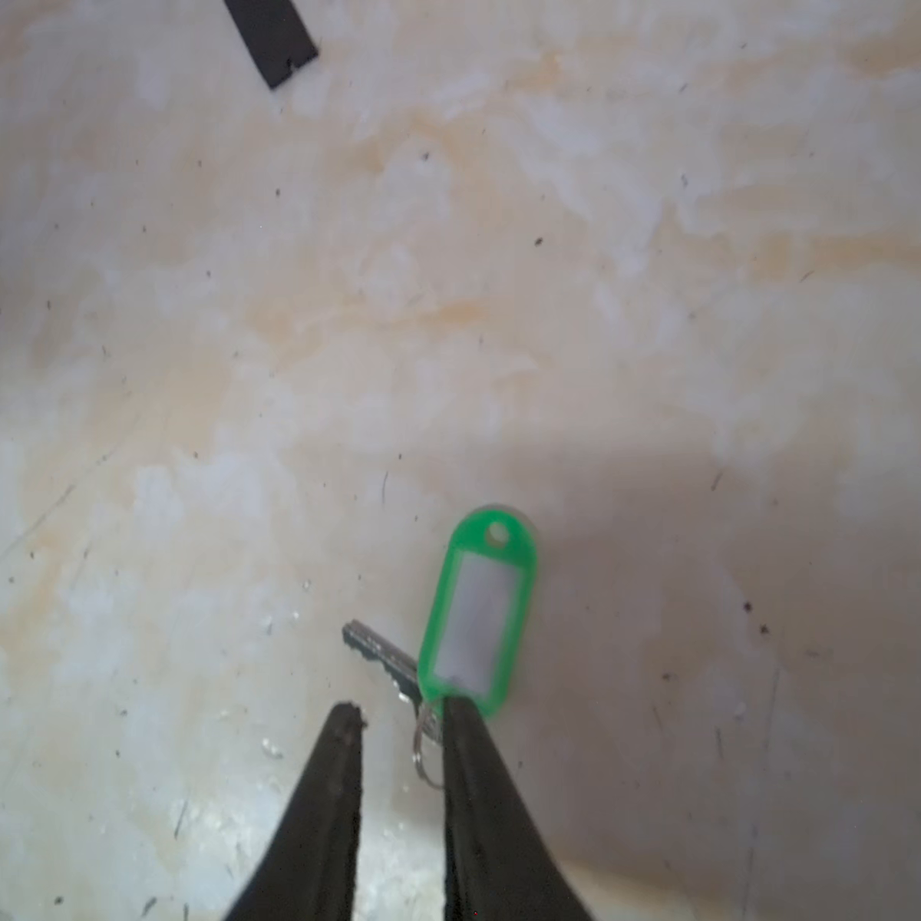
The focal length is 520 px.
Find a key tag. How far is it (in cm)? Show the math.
Pixel: (480, 602)
Edges: (424, 636), (515, 659)
Size in the image = sqrt((515 - 424)^2 + (659 - 636)^2) = 94 px
Real size ≈ 2.3 cm
Distance = focal length * real size / size in the image = 520 * 2.3 / 94 = 12.7 cm
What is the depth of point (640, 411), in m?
0.133
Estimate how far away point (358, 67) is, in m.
0.174
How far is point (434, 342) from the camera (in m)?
0.150
